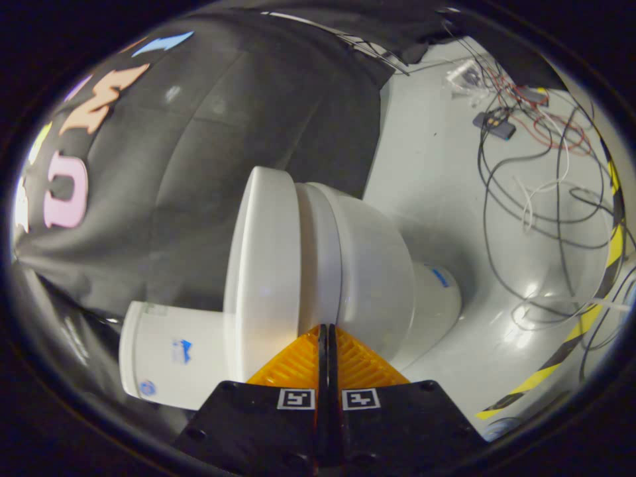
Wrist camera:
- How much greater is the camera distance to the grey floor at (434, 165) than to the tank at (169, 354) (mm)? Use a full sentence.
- The grey floor at (434, 165) is more remote from the camera than the tank at (169, 354) by 217 mm.
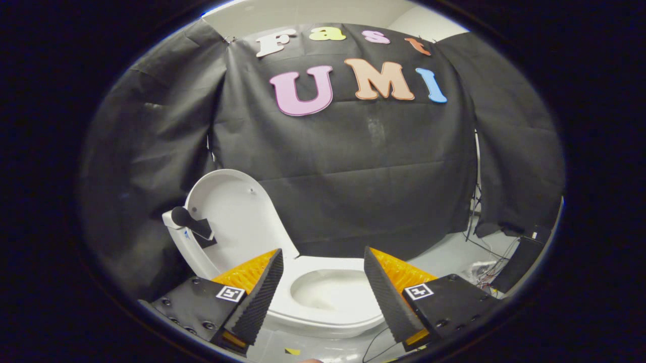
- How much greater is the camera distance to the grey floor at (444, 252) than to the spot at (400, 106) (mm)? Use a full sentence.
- The grey floor at (444, 252) is more remote from the camera than the spot at (400, 106) by 129 mm.
